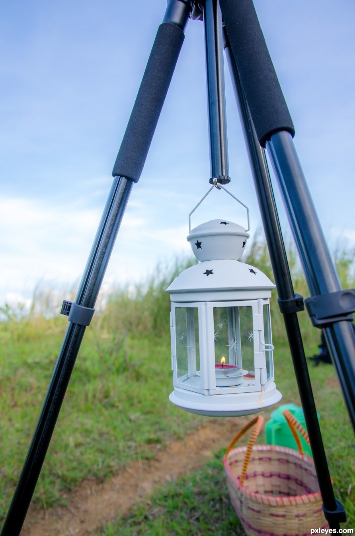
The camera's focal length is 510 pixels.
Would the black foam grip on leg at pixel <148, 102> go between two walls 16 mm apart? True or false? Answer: false
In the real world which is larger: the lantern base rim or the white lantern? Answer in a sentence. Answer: The white lantern is the larger one.
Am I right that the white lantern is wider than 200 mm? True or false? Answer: false
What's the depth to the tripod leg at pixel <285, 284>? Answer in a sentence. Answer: I'd say 592 mm.
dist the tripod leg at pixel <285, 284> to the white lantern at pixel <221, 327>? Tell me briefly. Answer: Just about 89 mm.
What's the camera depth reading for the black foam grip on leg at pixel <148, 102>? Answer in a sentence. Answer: I'd say 583 mm.
